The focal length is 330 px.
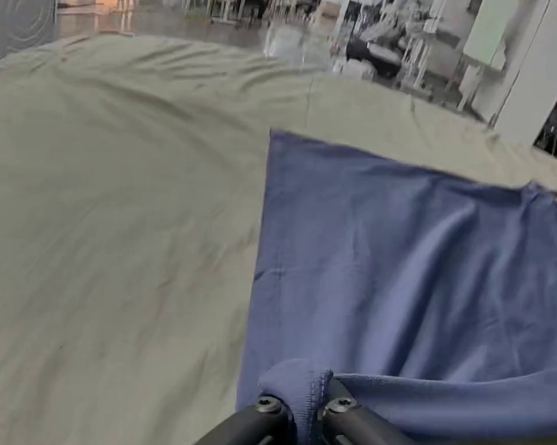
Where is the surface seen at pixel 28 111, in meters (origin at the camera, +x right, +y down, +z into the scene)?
(-0.398, -0.180, 0.411)

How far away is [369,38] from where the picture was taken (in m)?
3.553

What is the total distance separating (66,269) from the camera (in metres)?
0.223

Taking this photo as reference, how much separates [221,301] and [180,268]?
0.146 feet

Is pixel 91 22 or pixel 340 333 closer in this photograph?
pixel 340 333

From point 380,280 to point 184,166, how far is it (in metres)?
0.243

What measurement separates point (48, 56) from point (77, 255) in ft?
2.477

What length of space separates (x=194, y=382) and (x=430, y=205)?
13.99 inches

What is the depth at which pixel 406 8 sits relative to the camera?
319.7 centimetres

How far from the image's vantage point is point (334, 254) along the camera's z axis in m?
0.295

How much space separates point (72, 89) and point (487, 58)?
13.463 ft

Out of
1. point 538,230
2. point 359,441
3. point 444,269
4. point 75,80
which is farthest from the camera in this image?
point 75,80

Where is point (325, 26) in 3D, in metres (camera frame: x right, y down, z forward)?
(0.889, -3.985, 5.888)

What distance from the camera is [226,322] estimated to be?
22.2cm

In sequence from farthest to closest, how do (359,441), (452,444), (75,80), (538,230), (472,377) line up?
(75,80), (538,230), (472,377), (452,444), (359,441)

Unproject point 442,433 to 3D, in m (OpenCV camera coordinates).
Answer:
(0.095, 0.124, 0.151)

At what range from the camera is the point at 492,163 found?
0.671m

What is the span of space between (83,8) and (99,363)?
7.200 metres

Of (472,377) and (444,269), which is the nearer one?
(472,377)

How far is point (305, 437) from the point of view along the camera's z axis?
8.4 cm

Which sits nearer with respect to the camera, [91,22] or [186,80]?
[186,80]

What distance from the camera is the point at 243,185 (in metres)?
0.356

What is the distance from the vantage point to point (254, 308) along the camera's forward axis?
23.4cm
